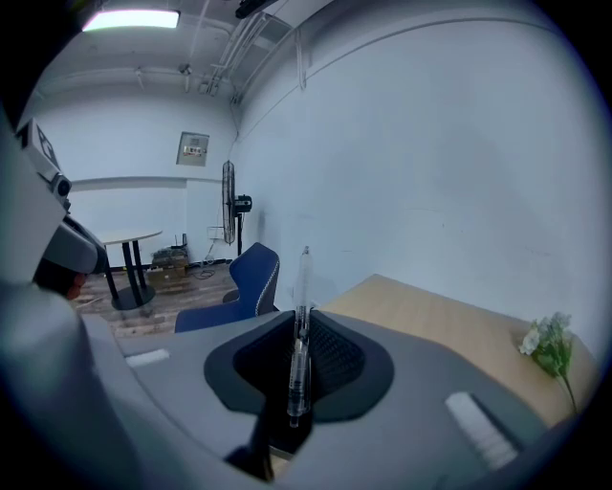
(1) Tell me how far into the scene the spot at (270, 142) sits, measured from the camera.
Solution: I'd estimate 126.9 centimetres.
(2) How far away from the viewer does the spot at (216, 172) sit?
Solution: Somewhere near 211.8 centimetres.
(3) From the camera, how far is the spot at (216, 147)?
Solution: I'd estimate 200.4 centimetres.
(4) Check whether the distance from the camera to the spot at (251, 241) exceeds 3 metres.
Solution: no
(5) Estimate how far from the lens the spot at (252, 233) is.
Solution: Its depth is about 160.6 centimetres.
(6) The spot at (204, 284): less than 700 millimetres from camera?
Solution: no
